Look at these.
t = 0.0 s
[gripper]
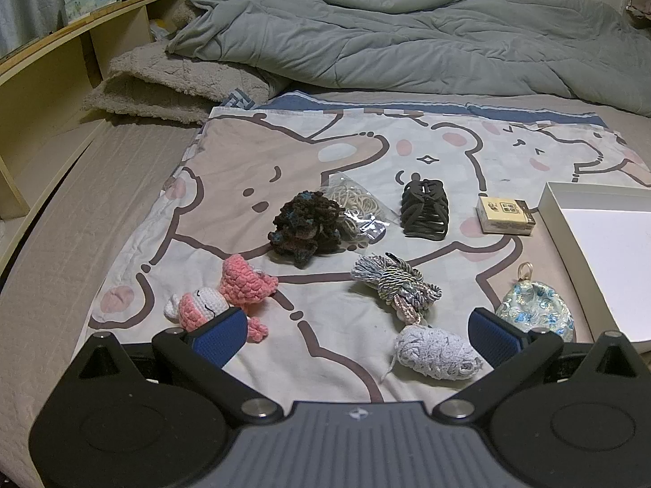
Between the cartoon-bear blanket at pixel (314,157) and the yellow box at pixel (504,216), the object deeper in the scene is the cartoon-bear blanket.
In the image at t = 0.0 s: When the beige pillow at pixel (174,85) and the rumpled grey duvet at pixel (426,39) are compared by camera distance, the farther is the rumpled grey duvet.
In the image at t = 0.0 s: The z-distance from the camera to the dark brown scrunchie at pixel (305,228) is 37.9 cm.
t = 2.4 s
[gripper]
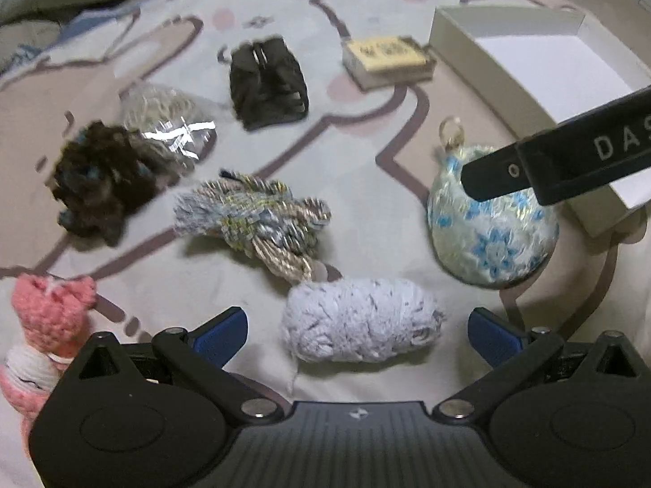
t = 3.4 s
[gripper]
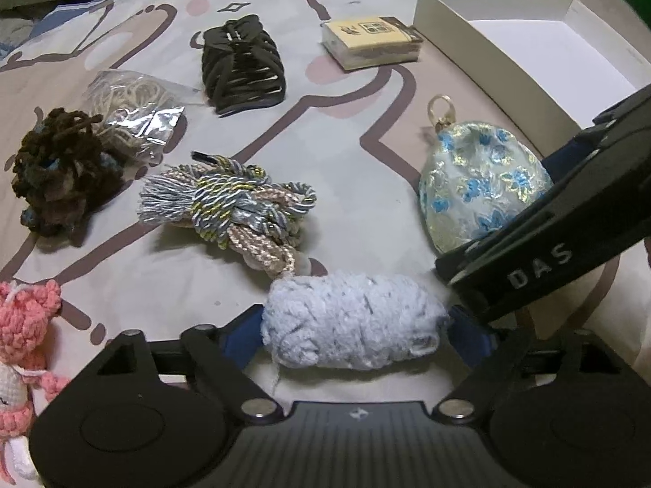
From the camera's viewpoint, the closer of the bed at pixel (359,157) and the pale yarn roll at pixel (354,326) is the pale yarn roll.
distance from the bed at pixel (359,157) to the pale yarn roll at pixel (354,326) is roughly 12.3 cm
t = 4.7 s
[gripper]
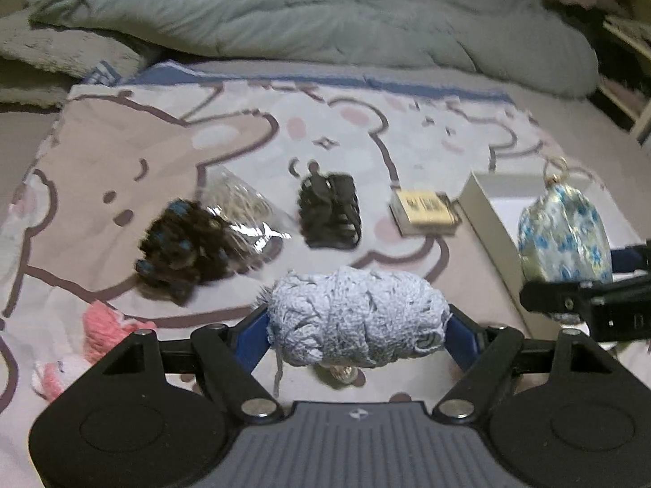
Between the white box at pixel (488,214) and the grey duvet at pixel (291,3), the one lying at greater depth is the grey duvet.
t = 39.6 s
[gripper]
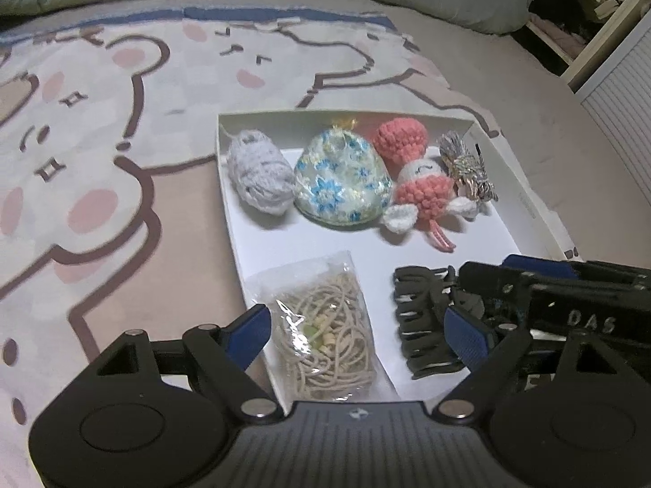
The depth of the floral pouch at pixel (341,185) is 28.4 cm.
